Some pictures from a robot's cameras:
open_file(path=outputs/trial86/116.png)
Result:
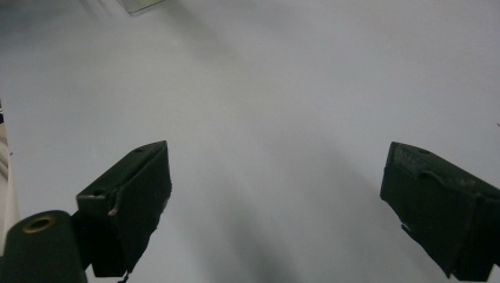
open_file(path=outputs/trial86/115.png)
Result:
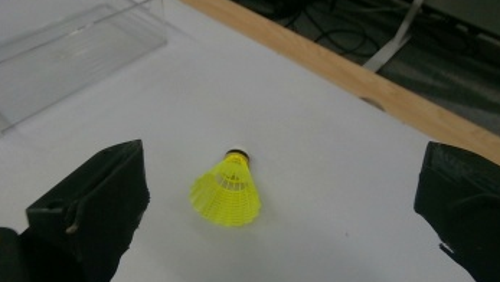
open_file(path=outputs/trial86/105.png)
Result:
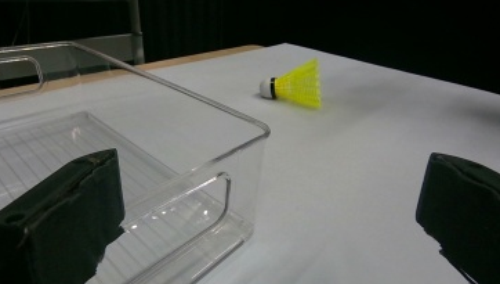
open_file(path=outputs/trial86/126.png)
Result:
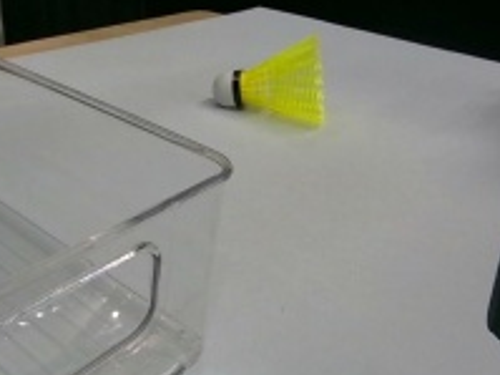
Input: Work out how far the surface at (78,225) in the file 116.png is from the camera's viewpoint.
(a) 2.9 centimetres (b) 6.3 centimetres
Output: (b) 6.3 centimetres
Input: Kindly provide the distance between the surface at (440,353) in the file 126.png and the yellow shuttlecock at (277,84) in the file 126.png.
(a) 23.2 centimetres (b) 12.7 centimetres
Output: (a) 23.2 centimetres
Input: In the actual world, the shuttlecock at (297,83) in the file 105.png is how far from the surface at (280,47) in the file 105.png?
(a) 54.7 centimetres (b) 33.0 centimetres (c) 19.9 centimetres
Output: (b) 33.0 centimetres
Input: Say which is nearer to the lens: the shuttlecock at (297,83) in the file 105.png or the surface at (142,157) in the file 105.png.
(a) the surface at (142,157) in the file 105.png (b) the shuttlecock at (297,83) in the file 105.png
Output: (a) the surface at (142,157) in the file 105.png
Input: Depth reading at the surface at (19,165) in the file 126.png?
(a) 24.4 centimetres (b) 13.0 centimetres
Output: (a) 24.4 centimetres
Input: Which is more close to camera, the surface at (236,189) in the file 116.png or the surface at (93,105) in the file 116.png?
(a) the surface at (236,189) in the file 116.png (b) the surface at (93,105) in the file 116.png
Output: (a) the surface at (236,189) in the file 116.png
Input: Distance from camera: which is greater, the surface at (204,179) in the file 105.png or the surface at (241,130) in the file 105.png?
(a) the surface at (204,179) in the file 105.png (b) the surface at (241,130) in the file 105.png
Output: (b) the surface at (241,130) in the file 105.png
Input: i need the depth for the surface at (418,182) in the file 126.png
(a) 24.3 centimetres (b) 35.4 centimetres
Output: (b) 35.4 centimetres
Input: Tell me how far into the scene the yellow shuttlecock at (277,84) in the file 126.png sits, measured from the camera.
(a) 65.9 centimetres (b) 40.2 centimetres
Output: (b) 40.2 centimetres
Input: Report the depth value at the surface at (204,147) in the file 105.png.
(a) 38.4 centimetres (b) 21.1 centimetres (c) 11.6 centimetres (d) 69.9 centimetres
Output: (b) 21.1 centimetres
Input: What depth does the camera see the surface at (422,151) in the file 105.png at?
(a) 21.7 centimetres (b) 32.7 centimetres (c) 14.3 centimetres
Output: (b) 32.7 centimetres
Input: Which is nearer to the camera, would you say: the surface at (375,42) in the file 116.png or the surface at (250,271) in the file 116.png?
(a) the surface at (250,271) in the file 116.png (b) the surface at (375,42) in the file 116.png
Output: (a) the surface at (250,271) in the file 116.png
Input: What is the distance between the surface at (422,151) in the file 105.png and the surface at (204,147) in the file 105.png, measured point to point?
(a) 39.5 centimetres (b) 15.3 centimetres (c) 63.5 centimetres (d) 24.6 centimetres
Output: (d) 24.6 centimetres
